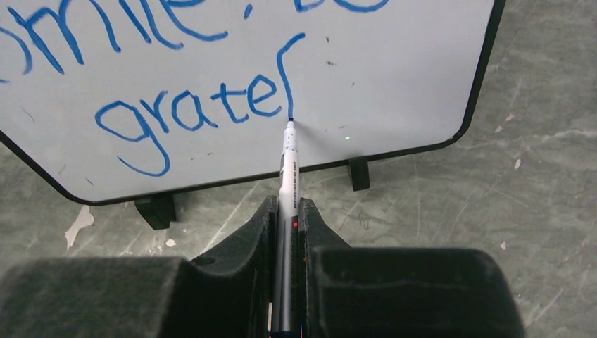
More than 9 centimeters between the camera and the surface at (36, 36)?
yes

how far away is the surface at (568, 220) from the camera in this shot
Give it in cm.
23.7 centimeters

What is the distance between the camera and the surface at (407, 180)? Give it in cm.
24.8 centimeters

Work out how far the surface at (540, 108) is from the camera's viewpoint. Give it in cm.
25.2 centimeters

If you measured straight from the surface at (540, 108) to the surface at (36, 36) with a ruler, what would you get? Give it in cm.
34.4 centimeters

